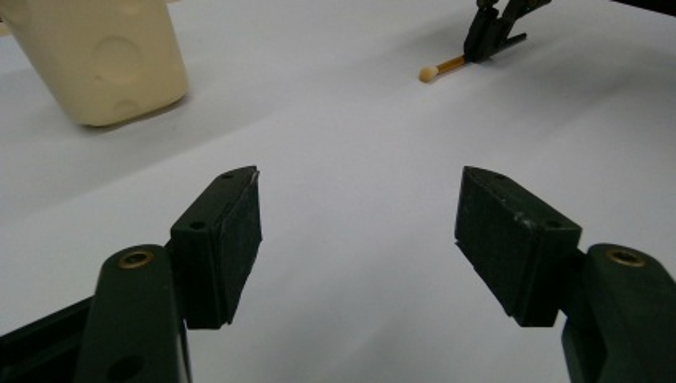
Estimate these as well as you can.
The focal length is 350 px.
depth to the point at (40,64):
7.8 inches
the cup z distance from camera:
8.0 inches
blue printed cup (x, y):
not in view
